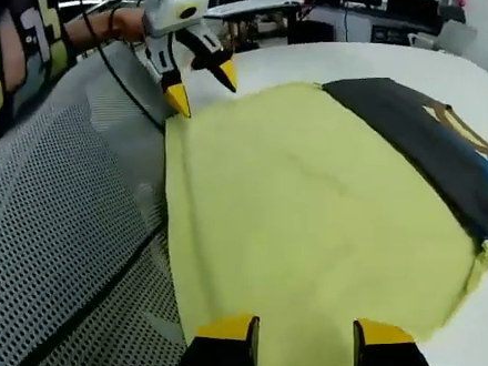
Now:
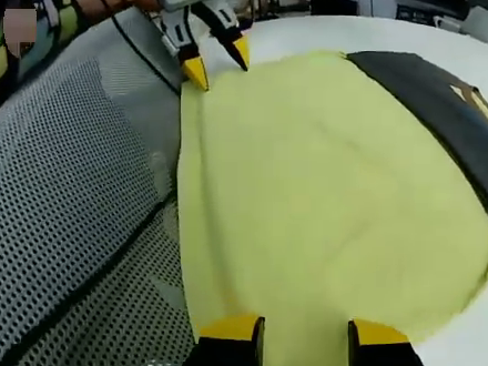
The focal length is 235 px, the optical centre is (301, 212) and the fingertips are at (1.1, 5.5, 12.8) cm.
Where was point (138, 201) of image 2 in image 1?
[129, 235]
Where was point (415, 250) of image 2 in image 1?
[393, 271]
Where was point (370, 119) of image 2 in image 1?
[345, 149]
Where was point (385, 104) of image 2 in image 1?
[358, 131]
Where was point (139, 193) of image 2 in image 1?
[129, 227]
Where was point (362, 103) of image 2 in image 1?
[336, 134]
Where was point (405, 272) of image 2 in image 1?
[385, 293]
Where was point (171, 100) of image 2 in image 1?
[155, 133]
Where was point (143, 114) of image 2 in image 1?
[130, 147]
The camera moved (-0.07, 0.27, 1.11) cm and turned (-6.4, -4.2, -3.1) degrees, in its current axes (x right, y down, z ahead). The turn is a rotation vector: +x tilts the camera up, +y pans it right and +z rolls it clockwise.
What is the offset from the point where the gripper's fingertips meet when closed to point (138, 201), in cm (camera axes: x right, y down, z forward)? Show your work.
Match in image 1: (129, 235)
Lens distortion: too large to triangulate
Estimated depth ≈ 14.0 cm
Right of the camera ≈ -11.8 cm
Down from the camera ≈ -0.8 cm
Offset = (right, down, depth) - fingertips = (-11.8, -0.8, 14.0) - (1.1, 5.5, 12.8) = (-12.9, -6.3, 1.2) cm
Between the fingers? no
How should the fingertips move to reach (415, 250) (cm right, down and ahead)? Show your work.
Match in image 1: (393, 271)
Lens distortion: too large to triangulate
Estimated depth ≈ 14.3 cm
Right of the camera ≈ 7.7 cm
Down from the camera ≈ 2.5 cm
Offset = (right, down, depth) - fingertips = (7.7, 2.5, 14.3) - (1.1, 5.5, 12.8) = (6.6, -3.0, 1.5) cm
Between the fingers? no
